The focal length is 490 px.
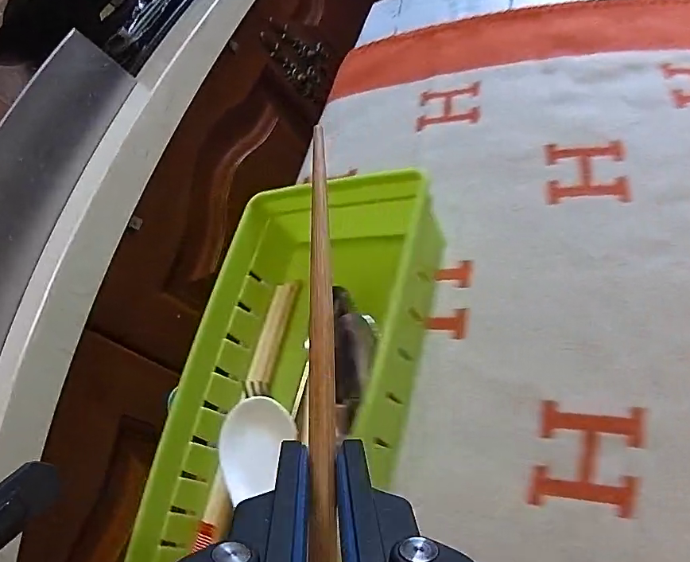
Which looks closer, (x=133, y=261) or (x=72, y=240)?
(x=72, y=240)

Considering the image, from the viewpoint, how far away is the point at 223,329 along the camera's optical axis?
271 mm

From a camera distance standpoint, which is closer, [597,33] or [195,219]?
[597,33]

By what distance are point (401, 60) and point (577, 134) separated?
177mm

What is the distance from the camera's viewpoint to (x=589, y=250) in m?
0.218

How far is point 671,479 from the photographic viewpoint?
0.149 metres

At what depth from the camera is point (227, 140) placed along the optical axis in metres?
0.480

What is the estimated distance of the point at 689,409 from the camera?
0.519ft

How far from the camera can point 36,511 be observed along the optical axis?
0.477 ft

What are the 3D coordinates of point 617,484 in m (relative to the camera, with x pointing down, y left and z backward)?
(0.077, -0.111, -0.161)

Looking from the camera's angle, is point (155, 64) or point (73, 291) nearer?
point (73, 291)

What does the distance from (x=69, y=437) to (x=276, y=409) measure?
0.194m

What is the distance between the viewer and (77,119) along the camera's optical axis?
37.0cm

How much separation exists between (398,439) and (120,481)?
0.263m

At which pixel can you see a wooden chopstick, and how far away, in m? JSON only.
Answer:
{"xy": [318, 286], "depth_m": 0.160}

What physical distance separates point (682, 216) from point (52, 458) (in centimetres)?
42.8

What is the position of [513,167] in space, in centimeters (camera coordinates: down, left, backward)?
(-6.7, -9.7, -26.5)

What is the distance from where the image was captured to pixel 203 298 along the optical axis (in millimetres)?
442
